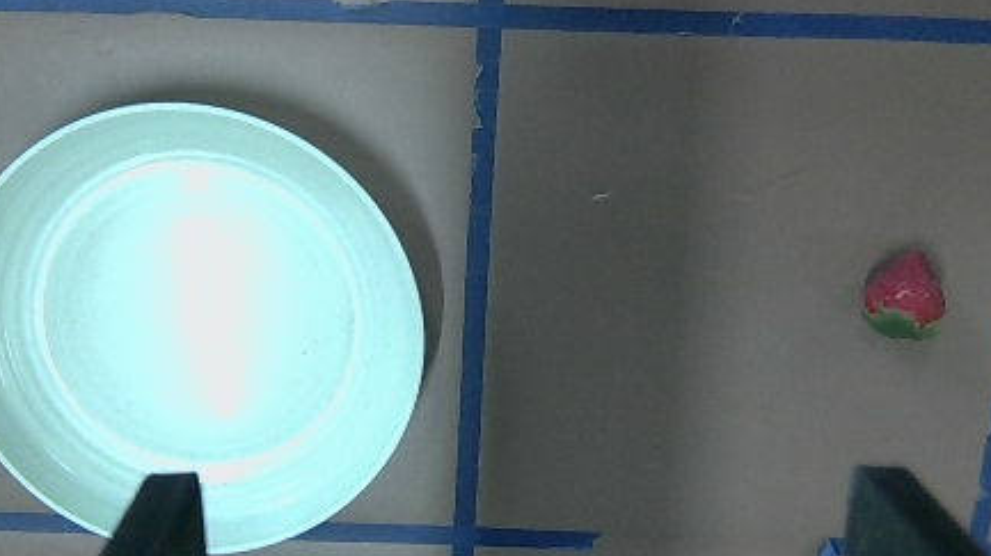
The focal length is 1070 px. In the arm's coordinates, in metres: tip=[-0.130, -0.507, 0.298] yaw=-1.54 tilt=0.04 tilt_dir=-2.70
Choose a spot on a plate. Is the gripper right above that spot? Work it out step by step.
Plate: pixel (181, 291)
Going straight down, the gripper lands at: (477, 161)
Error right in the image ~ -0.128 m
Error up in the image ~ -0.053 m
Image right, in the arm's axes = (cos(yaw), sin(yaw)) = (cos(-1.54), sin(-1.54)) = (0.031, -1.000)
Image up, in the arm's axes = (-sin(yaw), cos(yaw)) = (1.000, 0.031)
Move = error right * image right + error up * image up = -0.128 * (0.031, -1.000) + (-0.053) * (1.000, 0.031) = (-0.057, 0.126) m
Target = tip + move = (-0.130, -0.507) + (-0.057, 0.126) = (-0.187, -0.381) m
Distance to move = sqrt((-0.057)**2 + 0.126**2) = 0.138 m
Lined up (within 0.02 m)? 0.138 >= 0.02, so no
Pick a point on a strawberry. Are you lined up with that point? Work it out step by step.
Strawberry: pixel (902, 296)
Going straight down, the gripper lands at: (477, 161)
Error right in the image ~ 0.171 m
Error up in the image ~ -0.055 m
Image right, in the arm's axes = (cos(yaw), sin(yaw)) = (cos(-1.54), sin(-1.54)) = (0.031, -1.000)
Image up, in the arm's axes = (-sin(yaw), cos(yaw)) = (1.000, 0.031)
Move = error right * image right + error up * image up = 0.171 * (0.031, -1.000) + (-0.055) * (1.000, 0.031) = (-0.050, -0.173) m
Target = tip + move = (-0.130, -0.507) + (-0.050, -0.173) = (-0.180, -0.680) m
Distance to move = sqrt((-0.050)**2 + (-0.173)**2) = 0.180 m
Lined up (within 0.02 m)? 0.180 >= 0.02, so no
